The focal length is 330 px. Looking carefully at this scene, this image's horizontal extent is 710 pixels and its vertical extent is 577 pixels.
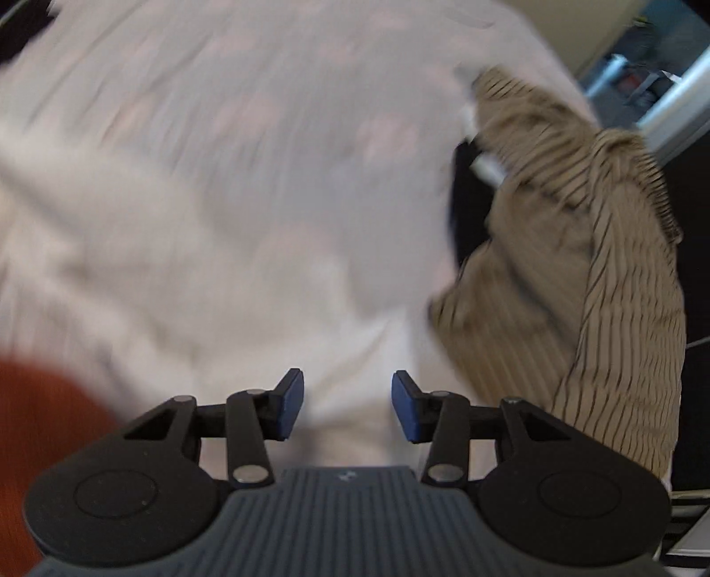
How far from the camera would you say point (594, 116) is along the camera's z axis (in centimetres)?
52.8

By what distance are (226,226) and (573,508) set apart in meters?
0.283

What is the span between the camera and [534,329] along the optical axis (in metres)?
0.245

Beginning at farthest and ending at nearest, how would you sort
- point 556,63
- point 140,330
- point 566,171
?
1. point 556,63
2. point 566,171
3. point 140,330

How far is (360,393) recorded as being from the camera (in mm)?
243

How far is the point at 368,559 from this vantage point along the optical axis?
0.036 m

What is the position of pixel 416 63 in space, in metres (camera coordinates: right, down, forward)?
(0.099, -0.346, 0.399)

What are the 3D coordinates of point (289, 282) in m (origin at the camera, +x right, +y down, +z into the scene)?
(-0.048, -0.011, 0.259)

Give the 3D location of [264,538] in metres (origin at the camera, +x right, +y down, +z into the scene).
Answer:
(-0.013, 0.037, 0.039)

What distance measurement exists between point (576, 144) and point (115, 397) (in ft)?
1.597

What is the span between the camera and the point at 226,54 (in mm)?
332

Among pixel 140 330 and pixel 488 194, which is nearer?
pixel 140 330

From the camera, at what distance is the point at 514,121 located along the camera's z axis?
314 millimetres

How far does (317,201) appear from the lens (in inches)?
11.32

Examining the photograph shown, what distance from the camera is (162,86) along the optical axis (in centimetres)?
29.7

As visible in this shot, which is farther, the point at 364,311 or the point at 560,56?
the point at 560,56

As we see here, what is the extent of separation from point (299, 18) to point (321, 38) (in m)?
0.080

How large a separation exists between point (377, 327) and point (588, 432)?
19.1cm

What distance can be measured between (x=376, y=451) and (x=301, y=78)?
0.405 meters

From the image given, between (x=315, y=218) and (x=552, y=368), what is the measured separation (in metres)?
0.236

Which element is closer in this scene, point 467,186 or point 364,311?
point 364,311

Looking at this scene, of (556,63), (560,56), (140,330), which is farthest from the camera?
(560,56)

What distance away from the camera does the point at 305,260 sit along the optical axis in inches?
10.53
